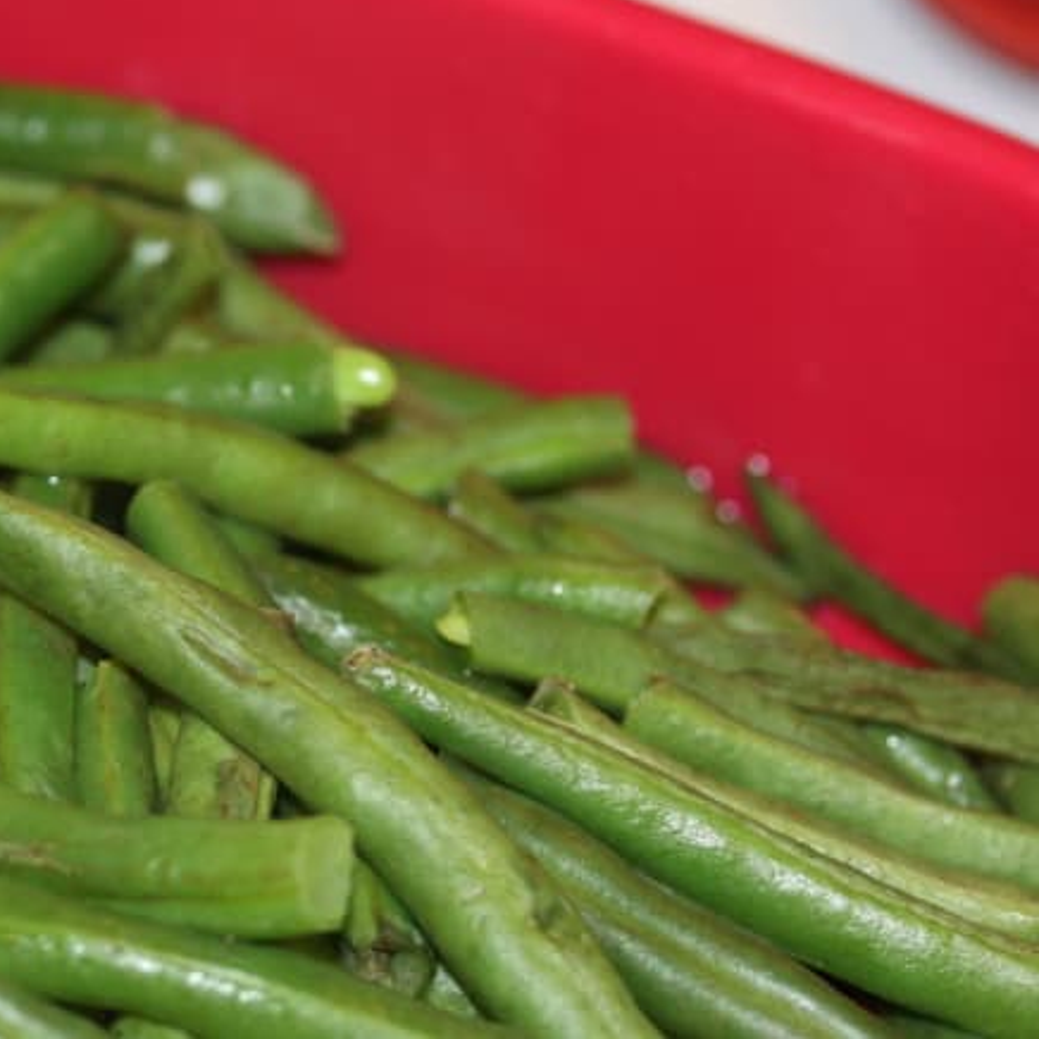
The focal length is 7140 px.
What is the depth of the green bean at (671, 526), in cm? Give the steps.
Edges: (568, 488), (800, 600)
True size ≈ 2.5 cm
Apparent size = √((800 − 568)² + (600 − 488)²) = 258 px
Depth = focal length × true size ÷ apparent size = 7140 × 2.5 ÷ 258 = 69.2 cm
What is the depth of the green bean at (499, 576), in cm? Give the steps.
Edges: (357, 588), (670, 588)
True size ≈ 2.9 cm
Apparent size = 670 − 357 = 313 px
Depth = focal length × true size ÷ apparent size = 7140 × 2.9 ÷ 313 = 66.2 cm
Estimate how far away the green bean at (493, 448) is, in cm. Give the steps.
Edges: (359, 466), (635, 421)
True size ≈ 2.7 cm
Apparent size = √((635 − 359)² + (466 − 421)²) = 280 px
Depth = focal length × true size ÷ apparent size = 7140 × 2.7 ÷ 280 = 68.8 cm
